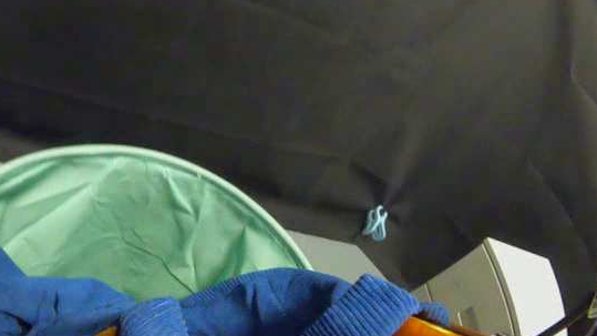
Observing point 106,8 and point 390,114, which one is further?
point 390,114

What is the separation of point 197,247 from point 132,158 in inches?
6.15

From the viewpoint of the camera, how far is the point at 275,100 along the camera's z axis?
782 mm

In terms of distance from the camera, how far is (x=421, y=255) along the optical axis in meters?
1.055

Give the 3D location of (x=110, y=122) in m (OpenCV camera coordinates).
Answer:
(-0.410, -0.120, 0.698)

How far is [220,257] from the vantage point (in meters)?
0.406

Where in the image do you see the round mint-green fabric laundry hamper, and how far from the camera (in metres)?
(113,207), 0.349 metres

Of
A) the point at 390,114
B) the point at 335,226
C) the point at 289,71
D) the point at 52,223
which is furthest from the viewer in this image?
the point at 335,226

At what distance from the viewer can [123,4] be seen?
53.9 centimetres

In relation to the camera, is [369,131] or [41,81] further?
[369,131]

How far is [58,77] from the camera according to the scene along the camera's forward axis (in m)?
0.580

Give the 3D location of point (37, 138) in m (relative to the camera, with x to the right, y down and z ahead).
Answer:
(-0.596, -0.088, 0.655)

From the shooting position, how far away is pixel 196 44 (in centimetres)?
63.8

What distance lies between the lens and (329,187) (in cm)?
106.9

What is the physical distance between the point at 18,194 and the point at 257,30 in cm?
55.9

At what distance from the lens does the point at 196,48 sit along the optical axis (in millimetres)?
643

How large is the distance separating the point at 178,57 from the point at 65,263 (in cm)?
49.3

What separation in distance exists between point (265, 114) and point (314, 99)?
123mm
